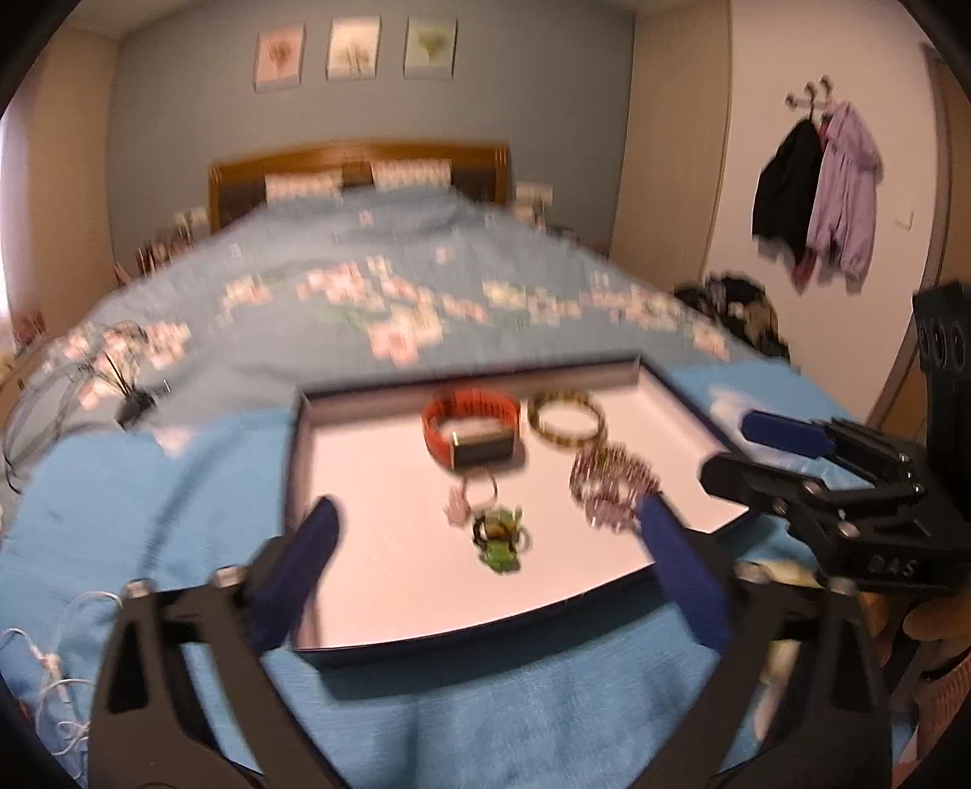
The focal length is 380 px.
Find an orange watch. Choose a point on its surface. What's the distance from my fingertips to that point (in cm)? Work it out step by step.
Where the fingertips would meet: at (488, 489), depth ≈ 13.1 cm
Orange watch: at (453, 450), depth ≈ 22.4 cm
Ahead = object depth - fingertip depth = 22.4 - 13.1 = 9.3 cm
Right of the fingertips ≈ -2.1 cm
Down from the fingertips ≈ 0.1 cm
Distance = √(ahead² + right² + down²) = √(9.3² + (-2.1)² + 0.1²) = 9.5 cm
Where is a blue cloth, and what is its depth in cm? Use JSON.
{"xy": [575, 700], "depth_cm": 11.9}
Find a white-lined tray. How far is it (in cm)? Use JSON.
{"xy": [406, 579], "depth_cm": 16.8}
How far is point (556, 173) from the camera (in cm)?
212.5
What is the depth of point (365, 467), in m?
0.229
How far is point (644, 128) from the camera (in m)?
1.859
